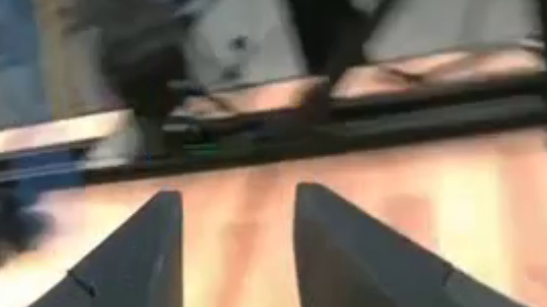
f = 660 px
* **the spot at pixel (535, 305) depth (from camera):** 16.0 inches.
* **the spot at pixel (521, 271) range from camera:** 17.1 inches.
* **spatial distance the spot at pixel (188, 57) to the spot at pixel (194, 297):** 9.5 inches.
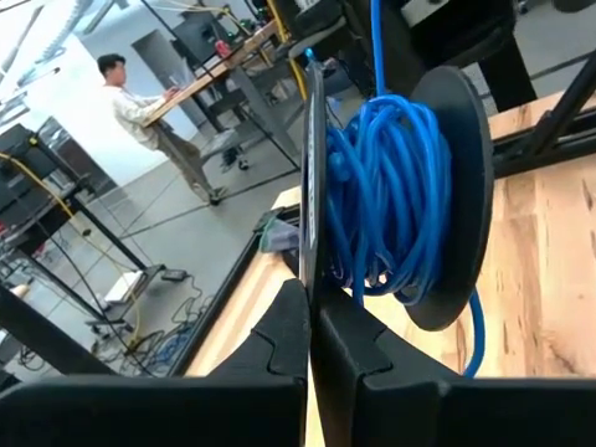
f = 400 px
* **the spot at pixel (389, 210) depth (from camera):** 4.4 inches.
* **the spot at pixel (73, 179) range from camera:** 99.9 inches.
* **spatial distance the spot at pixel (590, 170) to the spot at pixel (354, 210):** 19.8 inches.
